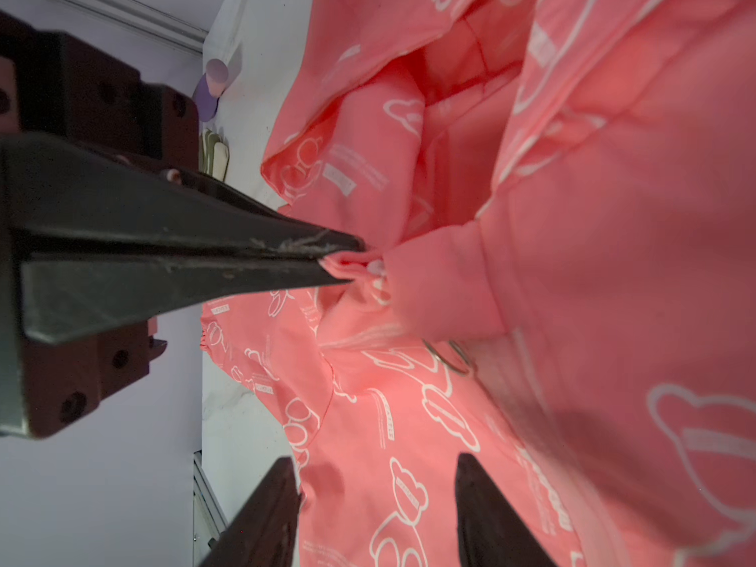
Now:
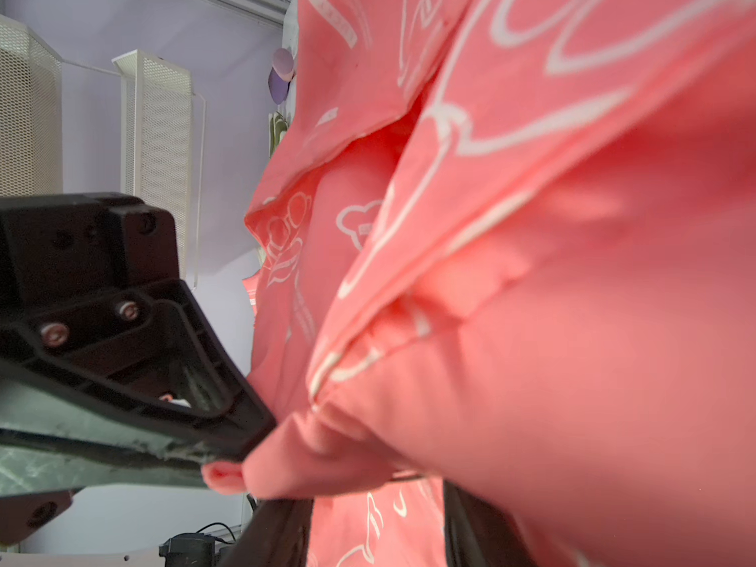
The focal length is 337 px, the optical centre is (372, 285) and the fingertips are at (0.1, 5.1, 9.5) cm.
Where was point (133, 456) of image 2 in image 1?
[246, 257]
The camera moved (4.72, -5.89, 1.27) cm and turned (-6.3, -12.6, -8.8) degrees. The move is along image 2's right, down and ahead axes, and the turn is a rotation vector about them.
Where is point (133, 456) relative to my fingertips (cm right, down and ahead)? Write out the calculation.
Same point in image 1: (246, 257)
Lens distortion: small
Without the rotation = (246, 257) rotated by (6.3, 12.6, 8.8) degrees = (332, 209)
Parallax in y = 209 - 456 = -247 px
Pixels from centre = 209 - 285 = -76 px
Depth = (focal length · move down - pixels from centre · move ahead) / parallax = (337 · (-5.89) - (-76) · 1.27) / (-247) = (-1984.93 - (-96.52)) / (-247) = -1888.41 / (-247) = 7.6 cm
Right of the camera ≈ -5.4 cm
Down from the camera ≈ 3.6 cm
From the fingertips = (right, down, depth) - fingertips = (-5.4, 3.6, 7.6) - (0.1, 5.1, 9.5) = (-5.5, -1.5, -1.9) cm
If I closed now, would that point be between the fingertips? no
